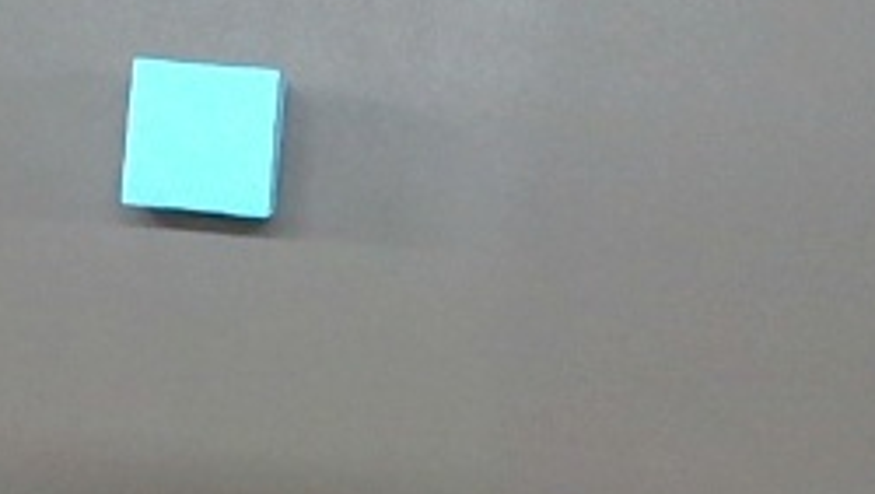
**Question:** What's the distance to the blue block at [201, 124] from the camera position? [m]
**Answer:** 0.555

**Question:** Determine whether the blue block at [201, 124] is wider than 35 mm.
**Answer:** yes

